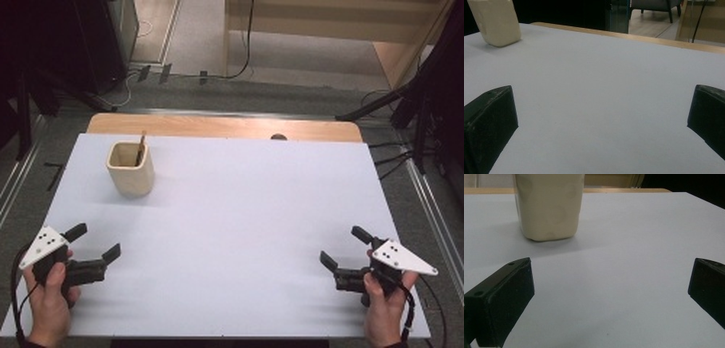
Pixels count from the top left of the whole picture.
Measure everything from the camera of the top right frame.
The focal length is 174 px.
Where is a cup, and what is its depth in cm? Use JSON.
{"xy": [495, 21], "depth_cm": 40.4}
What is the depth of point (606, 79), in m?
0.29
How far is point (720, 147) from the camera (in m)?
0.07
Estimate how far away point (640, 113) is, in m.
0.21
